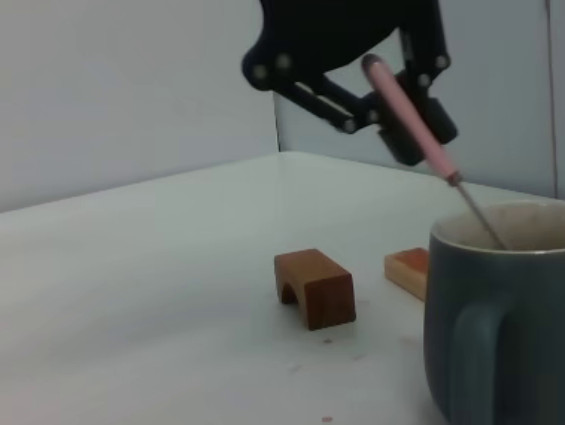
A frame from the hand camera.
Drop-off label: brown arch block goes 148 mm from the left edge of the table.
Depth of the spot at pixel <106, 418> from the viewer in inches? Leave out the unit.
17.6

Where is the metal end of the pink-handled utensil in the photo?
The metal end of the pink-handled utensil is inside the mug.

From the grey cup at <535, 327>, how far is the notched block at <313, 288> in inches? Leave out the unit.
7.3

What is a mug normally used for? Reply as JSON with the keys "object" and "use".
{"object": "mug", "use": "holding drinks"}

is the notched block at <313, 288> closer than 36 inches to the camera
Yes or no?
yes

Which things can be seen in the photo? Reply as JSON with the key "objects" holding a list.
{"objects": ["dark grey mug", "pink-handled utensil", "brown arch-shaped block", "small orange-brown block", "black gripper", "white table"]}

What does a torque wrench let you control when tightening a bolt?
A torque wrench lets you control how much turning force is applied to the bolt.

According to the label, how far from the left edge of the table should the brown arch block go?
The brown arch block should go 148 mm from the left edge of the table.

